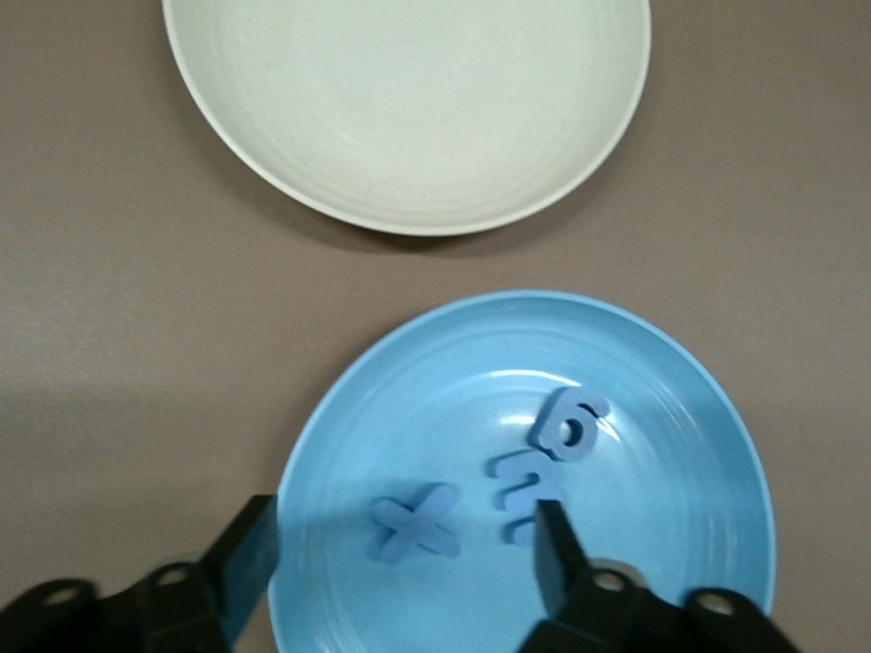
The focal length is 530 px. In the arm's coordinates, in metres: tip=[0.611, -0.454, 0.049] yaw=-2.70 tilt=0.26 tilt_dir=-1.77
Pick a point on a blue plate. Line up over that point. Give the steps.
Blue plate: at (667, 497)
Spot straight below the gripper: (396, 503)
Error right in the picture ≈ 0.116 m
Error up in the picture ≈ -0.004 m
Picture right, in the arm's axes = (cos(yaw), sin(yaw)) = (cos(-2.70), sin(-2.70)) = (-0.904, -0.427)
Picture up, in the arm's axes = (-sin(yaw), cos(yaw)) = (0.427, -0.904)
Move = error right · picture right + error up · picture up = 0.116 · (-0.904, -0.427) + (-0.004) · (0.427, -0.904) = (-0.107, -0.046) m
New position = tip + move = (0.611, -0.454) + (-0.107, -0.046) = (0.504, -0.500) m
Length of the move = √((-0.107)² + (-0.046)²) = 0.116 m
Already lined up (within 0.02 m)? 0.116 ≥ 0.02, so no
